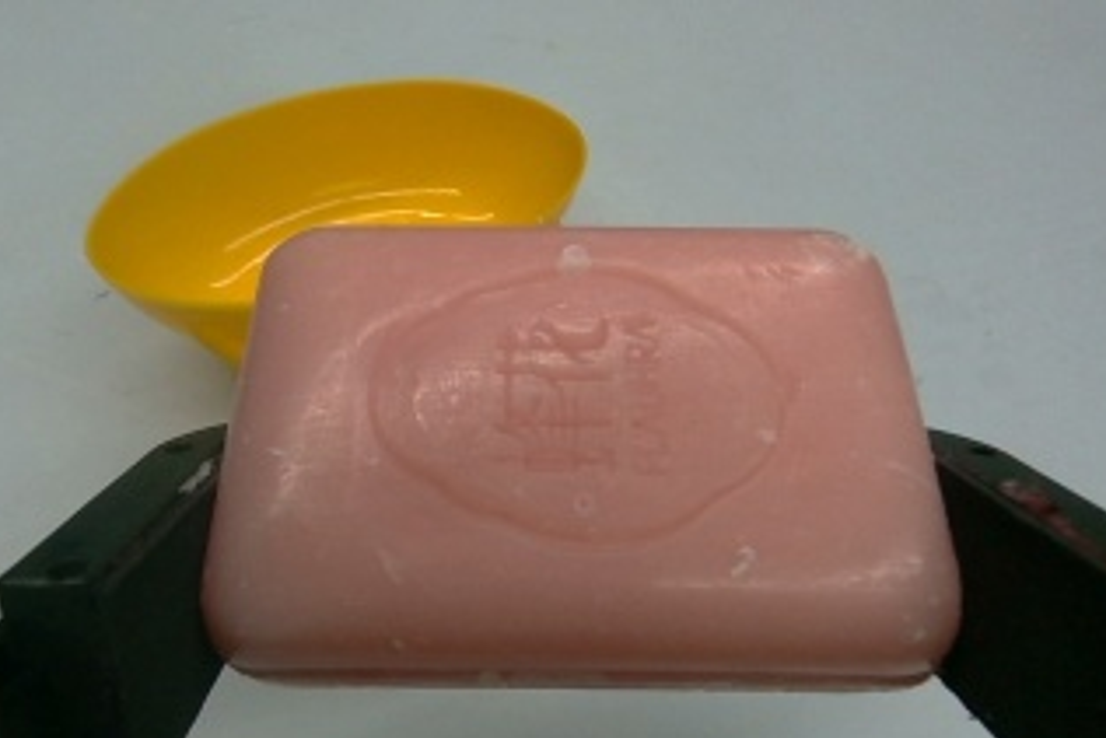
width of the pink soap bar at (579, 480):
5 centimetres.
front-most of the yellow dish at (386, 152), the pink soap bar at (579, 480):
The pink soap bar.
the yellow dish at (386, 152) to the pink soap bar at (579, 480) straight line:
18 centimetres.
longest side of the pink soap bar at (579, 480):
7 centimetres.
